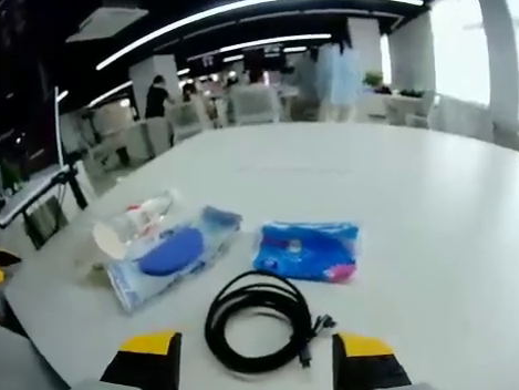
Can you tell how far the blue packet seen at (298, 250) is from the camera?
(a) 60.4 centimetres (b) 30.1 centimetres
b
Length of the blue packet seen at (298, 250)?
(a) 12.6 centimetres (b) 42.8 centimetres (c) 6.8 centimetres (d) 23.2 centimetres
a
